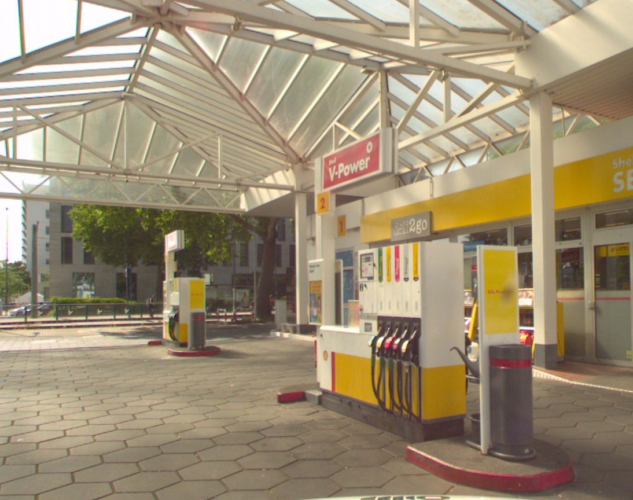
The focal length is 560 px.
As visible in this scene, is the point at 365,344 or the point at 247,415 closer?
the point at 365,344

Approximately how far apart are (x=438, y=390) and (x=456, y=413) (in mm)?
301

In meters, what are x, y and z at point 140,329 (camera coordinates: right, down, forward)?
(-8.02, 3.76, 27.80)

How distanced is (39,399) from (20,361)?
6.12 m

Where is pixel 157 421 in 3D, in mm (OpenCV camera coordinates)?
(-1855, 2061, 7038)

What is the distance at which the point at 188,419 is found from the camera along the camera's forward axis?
705 centimetres

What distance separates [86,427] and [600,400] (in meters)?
6.43

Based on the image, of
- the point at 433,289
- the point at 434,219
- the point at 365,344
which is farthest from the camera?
the point at 434,219

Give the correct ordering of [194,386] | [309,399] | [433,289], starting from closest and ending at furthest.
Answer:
[433,289] → [309,399] → [194,386]

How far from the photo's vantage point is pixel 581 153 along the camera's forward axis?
9687 millimetres

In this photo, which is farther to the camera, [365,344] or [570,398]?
[570,398]

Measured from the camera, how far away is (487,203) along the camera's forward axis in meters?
11.8

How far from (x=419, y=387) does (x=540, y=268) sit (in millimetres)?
5296

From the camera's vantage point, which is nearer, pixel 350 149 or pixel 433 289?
pixel 433 289

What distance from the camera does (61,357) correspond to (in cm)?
1493

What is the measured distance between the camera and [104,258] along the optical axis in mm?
66919

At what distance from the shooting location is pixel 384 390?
583cm

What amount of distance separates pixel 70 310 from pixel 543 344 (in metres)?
48.8

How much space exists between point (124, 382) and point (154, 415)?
10.2 feet

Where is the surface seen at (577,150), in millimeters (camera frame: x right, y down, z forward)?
(4797, -1807, 9776)

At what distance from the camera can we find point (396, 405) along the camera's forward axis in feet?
18.9

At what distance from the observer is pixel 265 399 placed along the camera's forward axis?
8.13m

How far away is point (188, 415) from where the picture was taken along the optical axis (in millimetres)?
7207
